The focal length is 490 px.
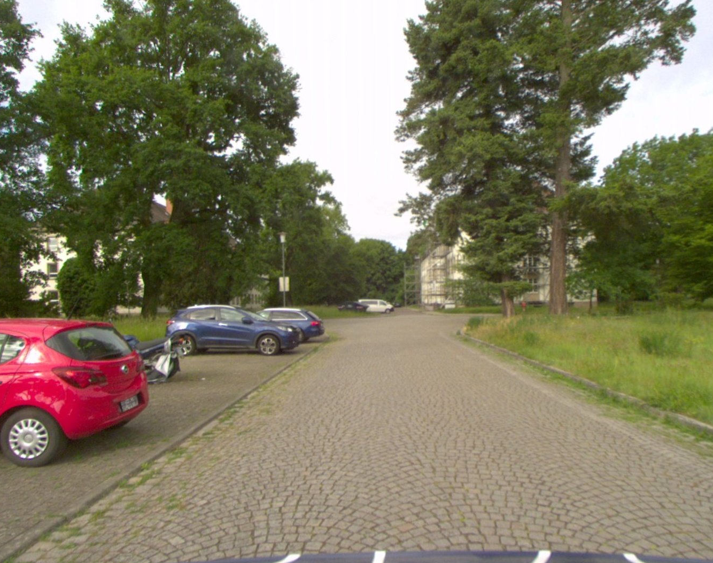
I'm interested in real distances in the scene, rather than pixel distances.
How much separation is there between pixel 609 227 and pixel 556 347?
14591 millimetres

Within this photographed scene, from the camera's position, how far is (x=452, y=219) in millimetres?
26821

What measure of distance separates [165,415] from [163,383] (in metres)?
2.37

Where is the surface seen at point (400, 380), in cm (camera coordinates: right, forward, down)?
(95, 993, 206)

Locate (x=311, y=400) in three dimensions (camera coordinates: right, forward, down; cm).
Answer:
(-73, 829, 206)

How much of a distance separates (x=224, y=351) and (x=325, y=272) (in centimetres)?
5772

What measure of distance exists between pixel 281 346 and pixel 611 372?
9.53 meters

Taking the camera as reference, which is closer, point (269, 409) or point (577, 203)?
point (269, 409)

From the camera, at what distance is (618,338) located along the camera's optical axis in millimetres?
13496

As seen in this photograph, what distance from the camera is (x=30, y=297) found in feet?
109

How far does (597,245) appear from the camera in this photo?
86.0ft

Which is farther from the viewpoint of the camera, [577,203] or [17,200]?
[17,200]

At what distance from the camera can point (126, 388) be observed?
19.6ft

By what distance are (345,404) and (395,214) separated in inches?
1004

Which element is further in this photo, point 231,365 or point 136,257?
point 136,257

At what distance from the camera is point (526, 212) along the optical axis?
26.5 metres

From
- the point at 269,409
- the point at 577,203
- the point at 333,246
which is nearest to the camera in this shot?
the point at 269,409

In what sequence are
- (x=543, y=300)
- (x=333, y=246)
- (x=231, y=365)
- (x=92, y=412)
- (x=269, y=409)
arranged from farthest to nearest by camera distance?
1. (x=333, y=246)
2. (x=543, y=300)
3. (x=231, y=365)
4. (x=269, y=409)
5. (x=92, y=412)

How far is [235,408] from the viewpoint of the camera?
8.16 meters

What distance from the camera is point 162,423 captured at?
726 centimetres

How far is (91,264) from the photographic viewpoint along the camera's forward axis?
3843cm

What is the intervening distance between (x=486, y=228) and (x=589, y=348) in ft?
46.3

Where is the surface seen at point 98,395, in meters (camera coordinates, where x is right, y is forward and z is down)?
(-2.74, 5.30, 1.23)
